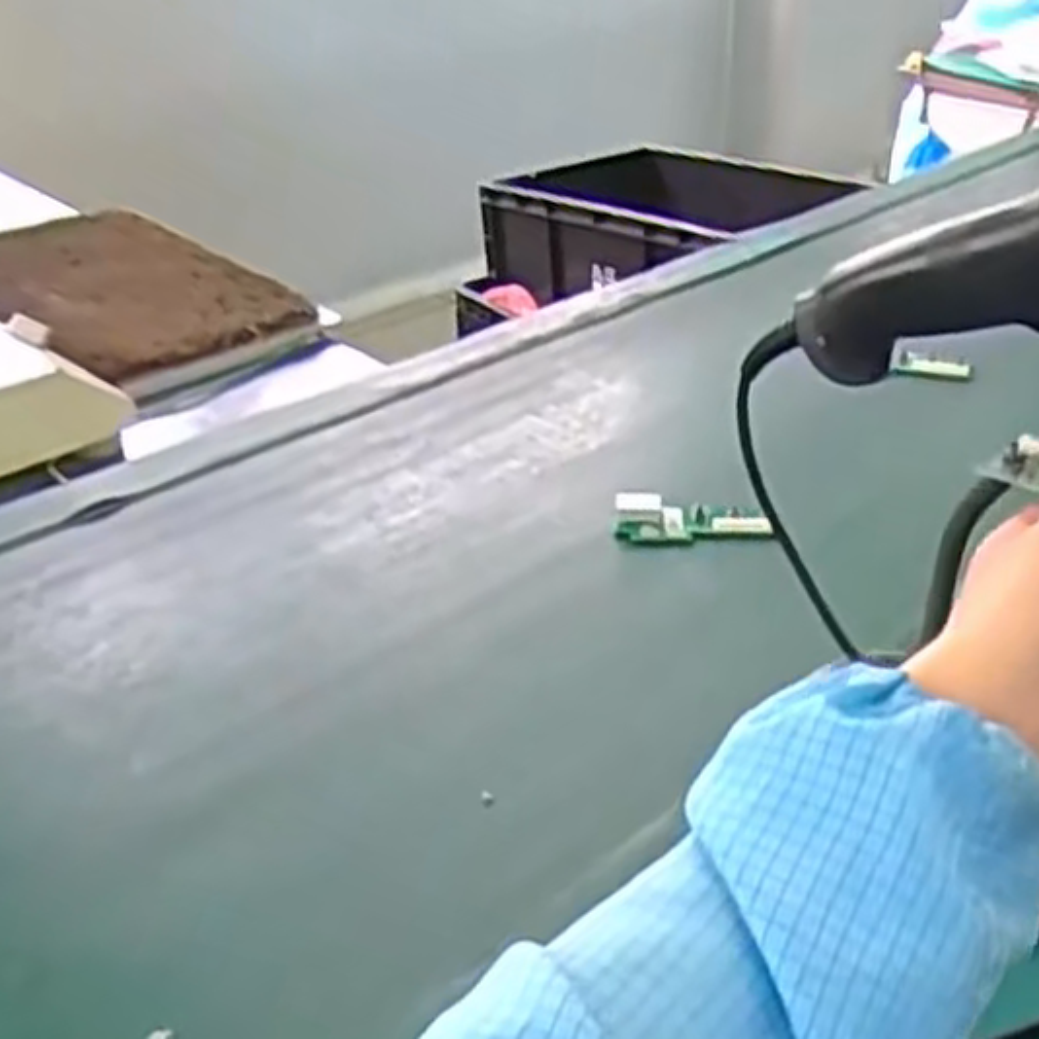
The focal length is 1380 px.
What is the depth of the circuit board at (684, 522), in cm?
80.3
